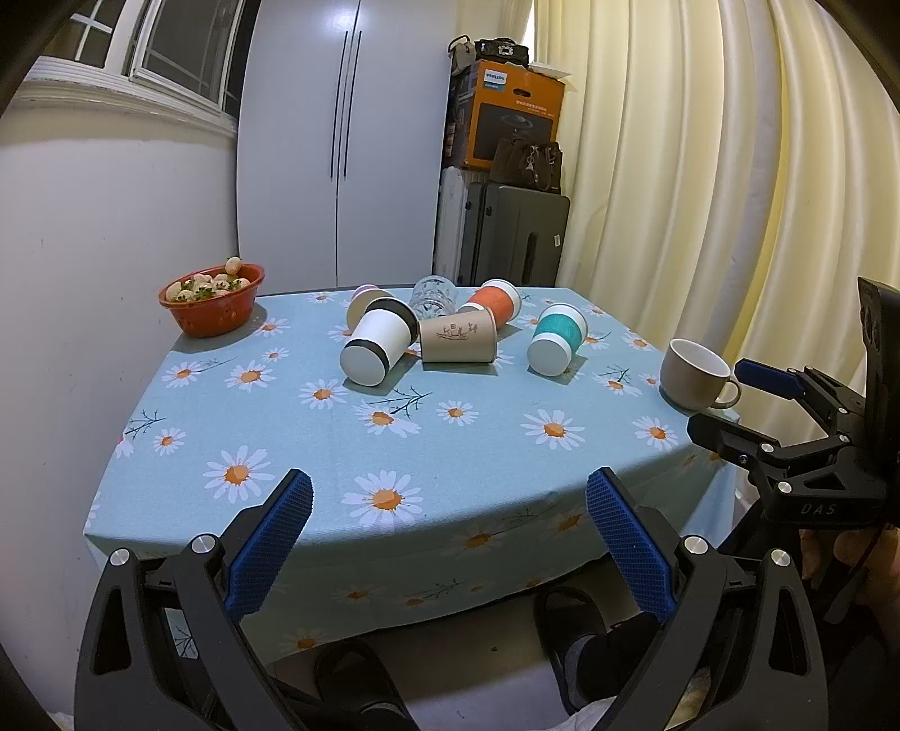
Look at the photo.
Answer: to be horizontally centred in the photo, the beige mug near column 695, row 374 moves left.
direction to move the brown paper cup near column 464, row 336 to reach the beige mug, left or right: right
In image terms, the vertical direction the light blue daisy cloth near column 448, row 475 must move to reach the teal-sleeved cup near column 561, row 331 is up.
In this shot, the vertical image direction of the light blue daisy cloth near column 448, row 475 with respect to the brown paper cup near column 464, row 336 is down.
